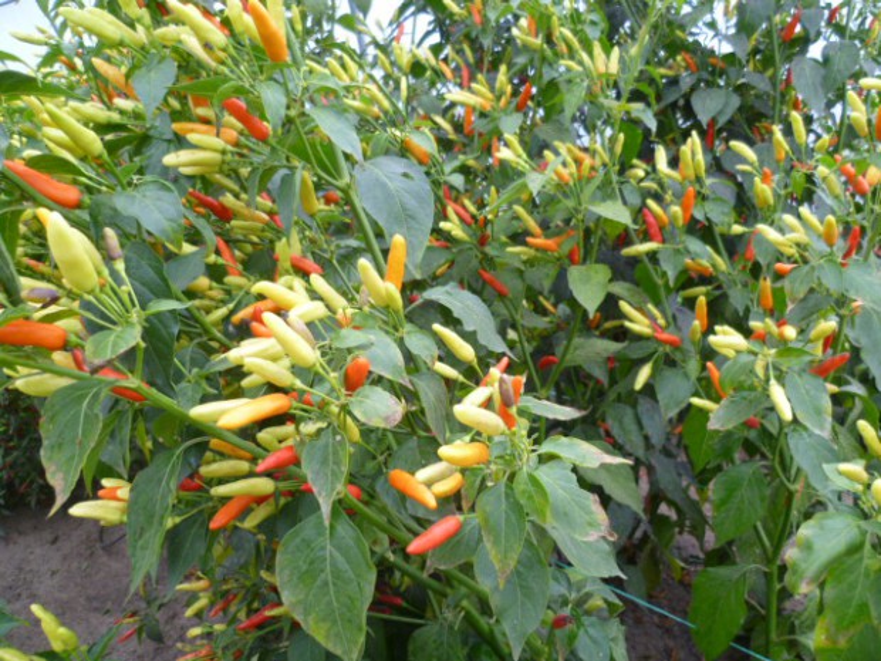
Measured point to point, the green leaf @ 151,513 and pixel 500,478 are two hundred twenty-four millimetres apart.
The actual distance between the red chili pepper @ 435,536 and pixel 151,78 is close to three hundred seventy-five millimetres.
The estimated depth of the red chili pepper @ 435,536 from the camera is six hundred sixty-four millimetres.
The nearer to the camera, of the green leaf @ 151,513 and pixel 756,384, is the green leaf @ 151,513.
